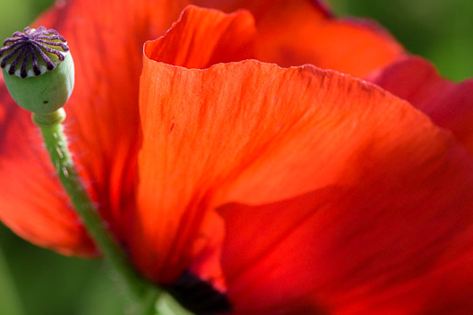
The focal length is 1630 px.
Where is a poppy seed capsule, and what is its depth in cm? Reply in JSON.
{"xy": [37, 70], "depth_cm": 19.1}
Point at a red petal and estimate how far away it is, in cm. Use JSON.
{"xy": [114, 70], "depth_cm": 23.0}
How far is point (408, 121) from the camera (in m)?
0.203
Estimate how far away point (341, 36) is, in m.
0.234
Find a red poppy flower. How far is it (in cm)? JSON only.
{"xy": [281, 170], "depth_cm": 21.2}
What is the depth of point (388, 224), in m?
0.212
